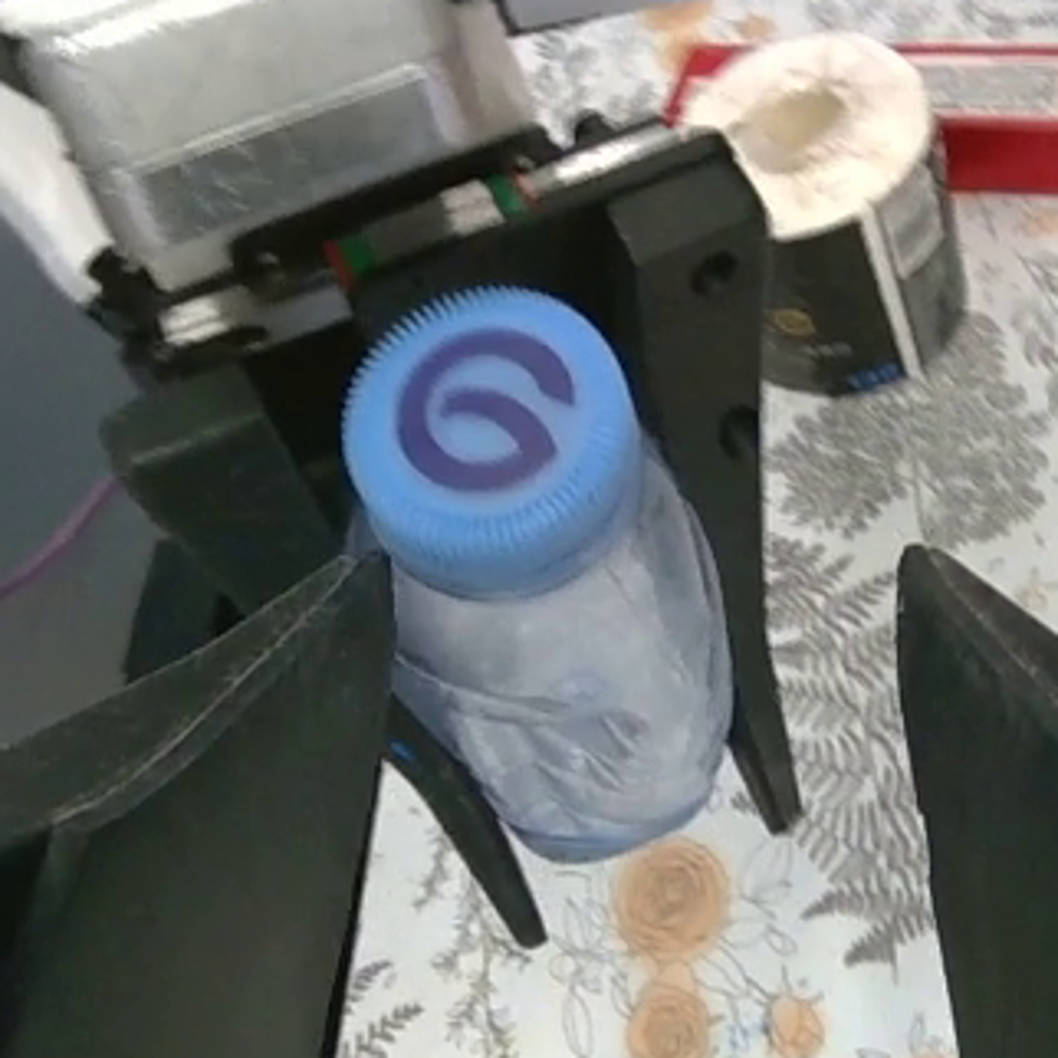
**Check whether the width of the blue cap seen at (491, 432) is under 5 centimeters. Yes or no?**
Yes.

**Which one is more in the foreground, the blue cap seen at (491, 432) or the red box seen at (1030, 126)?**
The blue cap.

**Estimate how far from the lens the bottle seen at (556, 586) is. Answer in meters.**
0.144 meters.

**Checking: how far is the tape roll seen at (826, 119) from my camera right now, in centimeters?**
45.9 centimeters.

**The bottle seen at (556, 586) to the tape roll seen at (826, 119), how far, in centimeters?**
34.6 centimeters.

